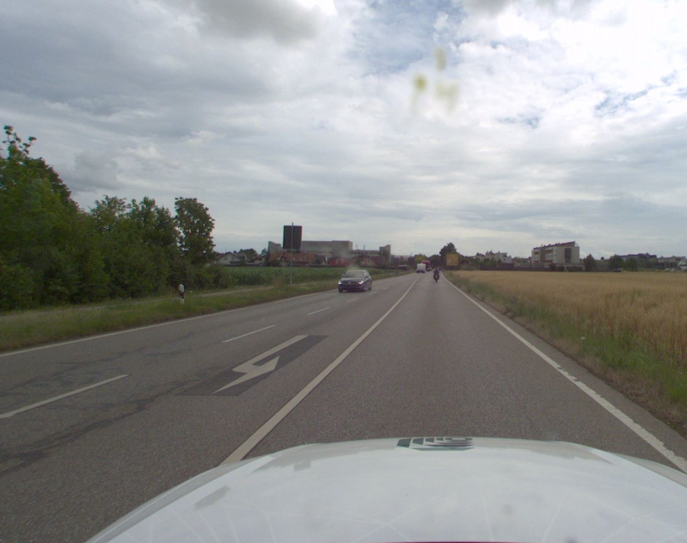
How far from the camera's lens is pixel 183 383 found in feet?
22.3

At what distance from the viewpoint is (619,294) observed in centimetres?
1151

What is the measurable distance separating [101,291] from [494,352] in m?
21.0

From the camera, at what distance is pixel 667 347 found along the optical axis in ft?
21.3

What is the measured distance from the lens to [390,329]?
11908 mm

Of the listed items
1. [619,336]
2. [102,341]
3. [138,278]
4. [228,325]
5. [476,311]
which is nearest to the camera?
[619,336]

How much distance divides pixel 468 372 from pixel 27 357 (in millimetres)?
8107

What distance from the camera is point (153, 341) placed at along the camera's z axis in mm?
11165

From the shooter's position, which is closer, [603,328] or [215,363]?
[215,363]

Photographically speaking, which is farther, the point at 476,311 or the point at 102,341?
the point at 476,311

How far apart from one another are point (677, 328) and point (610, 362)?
1.99m

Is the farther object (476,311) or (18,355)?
(476,311)

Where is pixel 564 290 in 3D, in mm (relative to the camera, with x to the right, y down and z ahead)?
(8330, 735, 16082)

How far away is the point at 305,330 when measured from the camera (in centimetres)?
1203

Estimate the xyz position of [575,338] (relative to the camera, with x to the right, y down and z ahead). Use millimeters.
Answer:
(4679, 1346, 8575)

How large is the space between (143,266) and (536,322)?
22.1 metres

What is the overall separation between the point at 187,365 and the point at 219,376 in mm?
1197

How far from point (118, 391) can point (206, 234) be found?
31.9 m

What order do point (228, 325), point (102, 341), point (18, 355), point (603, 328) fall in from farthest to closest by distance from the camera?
point (228, 325), point (102, 341), point (18, 355), point (603, 328)

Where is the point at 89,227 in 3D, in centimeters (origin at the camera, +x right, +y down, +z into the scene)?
(-1177, -211, 2479)

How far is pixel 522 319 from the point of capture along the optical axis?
1268 centimetres

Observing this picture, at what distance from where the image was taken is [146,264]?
2737cm

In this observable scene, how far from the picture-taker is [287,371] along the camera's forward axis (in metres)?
7.28
